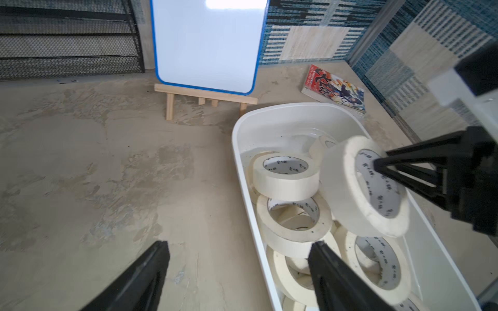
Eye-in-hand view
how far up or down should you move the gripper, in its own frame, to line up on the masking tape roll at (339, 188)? 41mm down
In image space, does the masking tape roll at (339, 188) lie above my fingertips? yes
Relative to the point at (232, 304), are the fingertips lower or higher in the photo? higher
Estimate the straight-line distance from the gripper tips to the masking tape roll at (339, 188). 158mm
